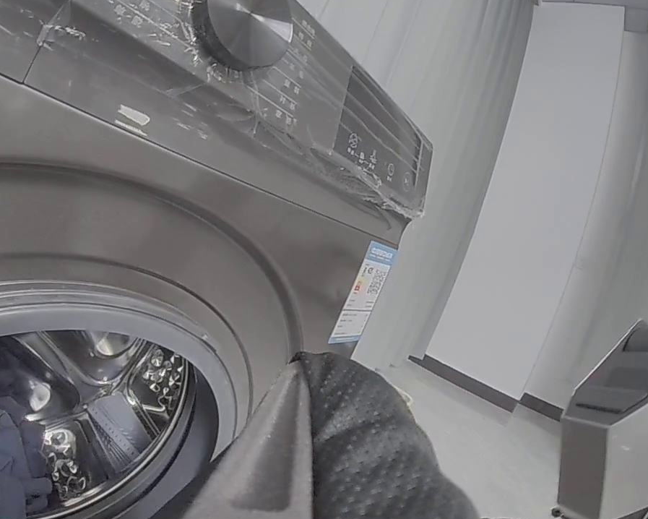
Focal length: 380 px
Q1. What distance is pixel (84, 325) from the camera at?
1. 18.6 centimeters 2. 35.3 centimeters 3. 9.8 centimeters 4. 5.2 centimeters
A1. 1. 18.6 centimeters

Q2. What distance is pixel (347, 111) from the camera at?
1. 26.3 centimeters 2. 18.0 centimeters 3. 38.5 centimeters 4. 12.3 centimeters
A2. 1. 26.3 centimeters

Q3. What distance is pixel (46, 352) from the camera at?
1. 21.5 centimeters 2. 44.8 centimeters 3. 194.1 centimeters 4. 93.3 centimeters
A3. 2. 44.8 centimeters

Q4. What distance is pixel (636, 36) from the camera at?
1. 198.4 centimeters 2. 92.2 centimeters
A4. 1. 198.4 centimeters

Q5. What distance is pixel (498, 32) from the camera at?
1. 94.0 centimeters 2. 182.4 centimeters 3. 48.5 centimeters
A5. 2. 182.4 centimeters

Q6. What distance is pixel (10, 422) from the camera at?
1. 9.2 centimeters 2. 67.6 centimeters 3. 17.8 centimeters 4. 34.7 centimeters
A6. 4. 34.7 centimeters

